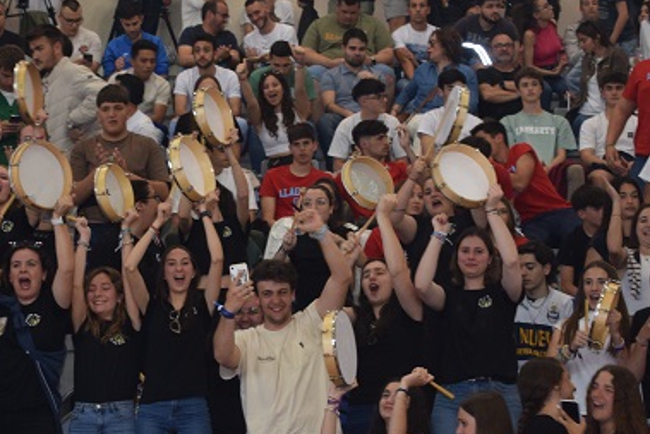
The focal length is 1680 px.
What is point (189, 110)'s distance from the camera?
13476 millimetres

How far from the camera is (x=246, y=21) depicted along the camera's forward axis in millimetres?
16128

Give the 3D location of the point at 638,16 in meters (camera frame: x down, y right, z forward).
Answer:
(-1.91, 2.98, 16.36)

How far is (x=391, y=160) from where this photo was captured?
12.5m

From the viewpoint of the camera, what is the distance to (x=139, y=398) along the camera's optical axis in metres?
9.06

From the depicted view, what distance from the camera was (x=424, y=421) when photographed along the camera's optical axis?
8.65m

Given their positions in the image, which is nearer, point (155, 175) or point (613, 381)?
point (613, 381)

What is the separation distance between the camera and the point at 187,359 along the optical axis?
9.11 meters

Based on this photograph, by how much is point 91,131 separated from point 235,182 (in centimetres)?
182

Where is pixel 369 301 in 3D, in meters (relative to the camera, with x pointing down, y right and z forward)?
(0.48, 0.25, 9.58)

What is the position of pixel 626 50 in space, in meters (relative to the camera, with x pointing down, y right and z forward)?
(-1.55, 2.80, 16.00)

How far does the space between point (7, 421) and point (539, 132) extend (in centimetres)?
560

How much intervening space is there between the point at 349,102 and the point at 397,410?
234 inches

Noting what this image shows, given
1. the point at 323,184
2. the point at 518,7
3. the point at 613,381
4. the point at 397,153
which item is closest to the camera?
the point at 613,381

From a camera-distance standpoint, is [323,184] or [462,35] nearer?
[323,184]

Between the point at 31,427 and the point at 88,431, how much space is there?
302 mm

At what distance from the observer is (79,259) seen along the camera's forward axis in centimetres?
935

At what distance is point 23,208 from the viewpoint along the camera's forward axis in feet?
34.2

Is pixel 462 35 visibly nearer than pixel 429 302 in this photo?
No

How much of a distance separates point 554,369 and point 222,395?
1881mm

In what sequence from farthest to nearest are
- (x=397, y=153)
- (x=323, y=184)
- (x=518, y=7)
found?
(x=518, y=7) > (x=397, y=153) > (x=323, y=184)

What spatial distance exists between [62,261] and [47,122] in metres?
3.29

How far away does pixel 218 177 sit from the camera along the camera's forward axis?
11175 millimetres
